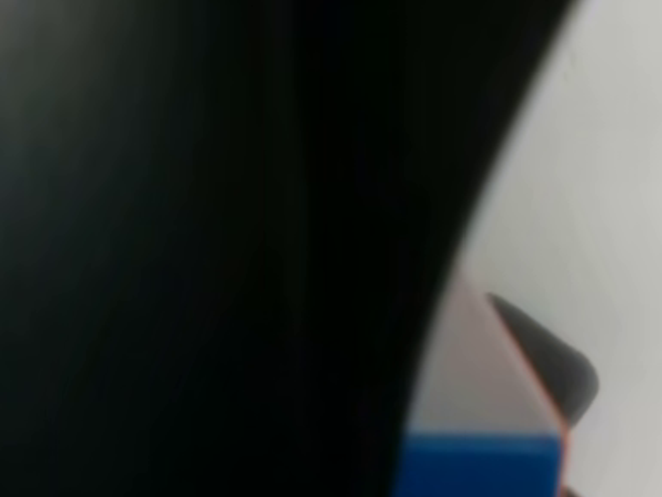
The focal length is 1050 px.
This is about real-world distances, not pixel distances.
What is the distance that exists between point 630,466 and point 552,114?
0.457 feet

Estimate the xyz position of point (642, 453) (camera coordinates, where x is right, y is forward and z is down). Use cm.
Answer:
(10.9, 37.9, 7.2)

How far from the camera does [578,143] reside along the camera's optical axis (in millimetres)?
423

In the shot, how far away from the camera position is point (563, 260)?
1.323 ft

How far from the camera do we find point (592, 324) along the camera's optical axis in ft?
1.295

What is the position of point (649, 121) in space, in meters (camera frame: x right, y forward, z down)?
(0.124, 0.430, -0.050)

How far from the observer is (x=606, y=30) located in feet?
1.455

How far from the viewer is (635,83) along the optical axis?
1.430 ft

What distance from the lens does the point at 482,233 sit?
0.403 meters

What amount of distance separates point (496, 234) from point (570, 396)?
67mm

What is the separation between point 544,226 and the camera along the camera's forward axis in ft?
1.337

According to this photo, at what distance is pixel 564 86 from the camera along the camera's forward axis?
0.432 meters

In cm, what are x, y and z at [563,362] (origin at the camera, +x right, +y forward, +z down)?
(8.2, 38.0, 4.0)

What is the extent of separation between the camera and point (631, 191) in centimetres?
41.7
